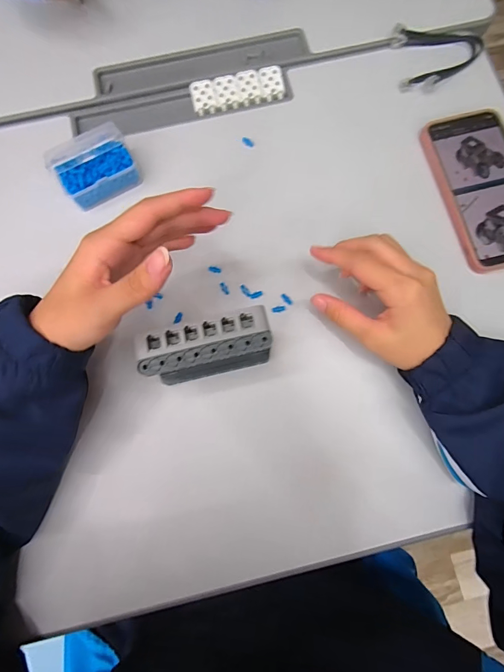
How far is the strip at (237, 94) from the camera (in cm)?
39.7
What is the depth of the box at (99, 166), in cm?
35.7
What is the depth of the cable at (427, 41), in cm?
39.5
